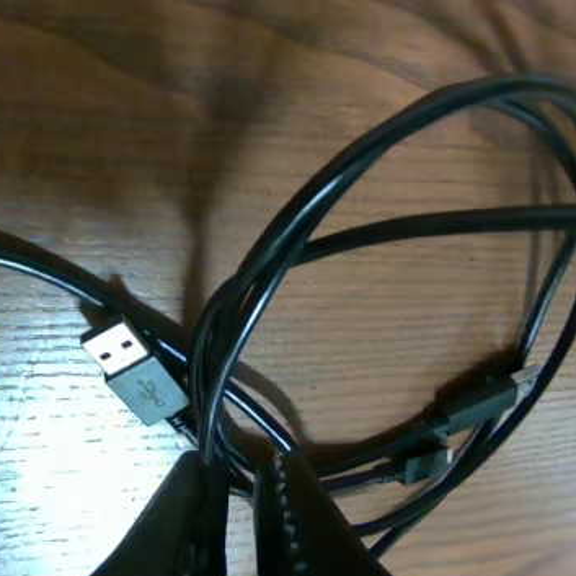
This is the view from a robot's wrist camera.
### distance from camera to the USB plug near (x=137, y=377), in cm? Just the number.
13.5

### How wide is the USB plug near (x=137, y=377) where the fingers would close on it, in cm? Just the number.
1.4

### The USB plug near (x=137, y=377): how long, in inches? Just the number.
1.2

